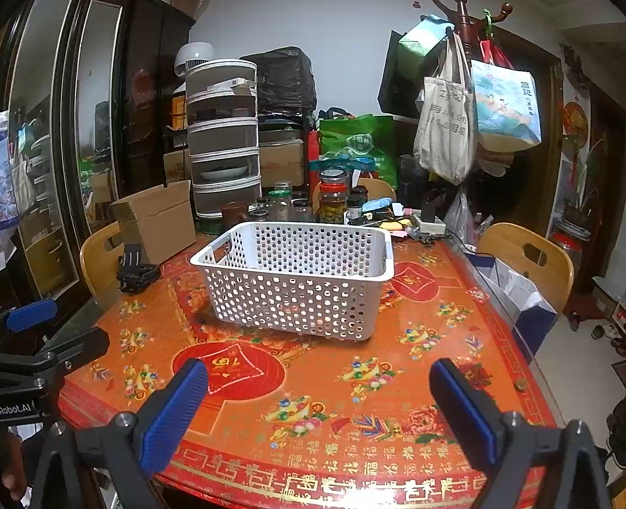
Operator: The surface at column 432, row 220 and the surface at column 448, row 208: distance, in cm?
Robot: 23.2 cm.
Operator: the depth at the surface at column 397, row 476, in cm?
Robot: 20.3 cm.
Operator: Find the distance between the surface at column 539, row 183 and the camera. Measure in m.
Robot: 1.423 m.
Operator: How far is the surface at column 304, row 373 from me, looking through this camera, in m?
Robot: 0.348 m.
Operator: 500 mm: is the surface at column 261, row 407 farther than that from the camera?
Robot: No.
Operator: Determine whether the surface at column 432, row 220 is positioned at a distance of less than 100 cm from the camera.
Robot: Yes.
